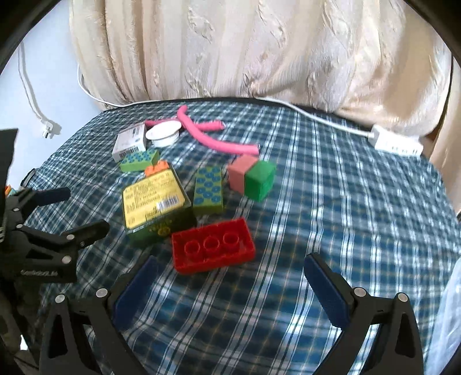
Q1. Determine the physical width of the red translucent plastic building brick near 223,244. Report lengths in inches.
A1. 1.4 inches.

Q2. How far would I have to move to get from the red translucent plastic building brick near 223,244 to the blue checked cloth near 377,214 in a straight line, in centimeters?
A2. 19.1 centimeters.

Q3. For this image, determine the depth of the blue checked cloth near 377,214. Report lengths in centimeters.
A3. 16.6 centimeters.

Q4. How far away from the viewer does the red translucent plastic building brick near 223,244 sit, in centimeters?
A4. 13.5 centimeters.

